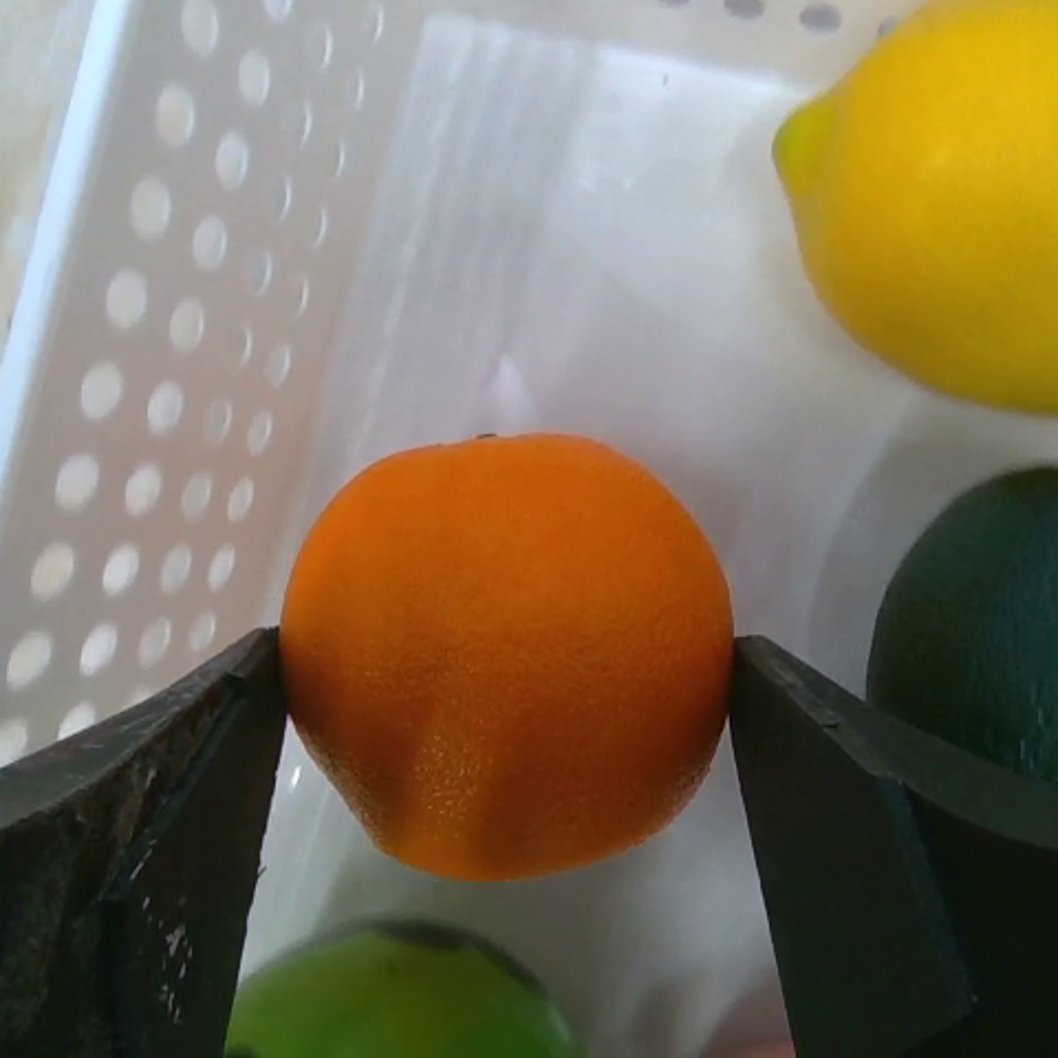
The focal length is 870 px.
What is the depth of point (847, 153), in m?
0.127
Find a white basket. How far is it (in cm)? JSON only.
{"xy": [347, 232], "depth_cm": 18.9}
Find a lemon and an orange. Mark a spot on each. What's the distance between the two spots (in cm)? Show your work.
Lemon: at (1017, 186), depth ≈ 11.6 cm
Orange: at (508, 633), depth ≈ 11.8 cm
Difference in the image plane ≈ 9.2 cm
Depth difference = 11.8 − 11.6 = 0.2 cm
Distance = √(difference in the image plane² + depth difference²) = √(9.2² + 0.2²) = 9.2 cm
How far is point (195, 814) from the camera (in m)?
0.099
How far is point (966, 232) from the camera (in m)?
0.118
